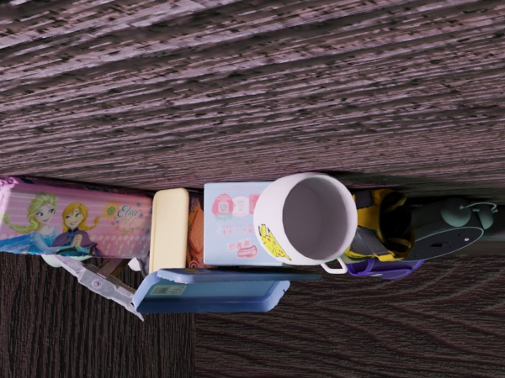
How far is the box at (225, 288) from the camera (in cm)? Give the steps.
Edges: (141, 281), (320, 279)
Actual size ≈ 20.9 cm
Size in pixels = √((320 − 141)² + (281 − 279)²) = 179 px
Focal length ≈ 770 px
Distance = focal length × actual size ÷ size in pixels = 770 × 20.9 ÷ 179 = 89.9 cm
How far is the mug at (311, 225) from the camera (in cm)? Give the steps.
Edges: (253, 219), (358, 219)
Actual size ≈ 10.8 cm
Size in pixels = 358 − 253 = 105 px
Distance = focal length × actual size ÷ size in pixels = 770 × 10.8 ÷ 105 = 79.2 cm
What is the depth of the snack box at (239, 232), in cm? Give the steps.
Edges: (244, 182), (244, 266)
Actual size ≈ 9.8 cm
Size in pixels = 266 − 182 = 84 px
Distance = focal length × actual size ÷ size in pixels = 770 × 9.8 ÷ 84 = 89.8 cm
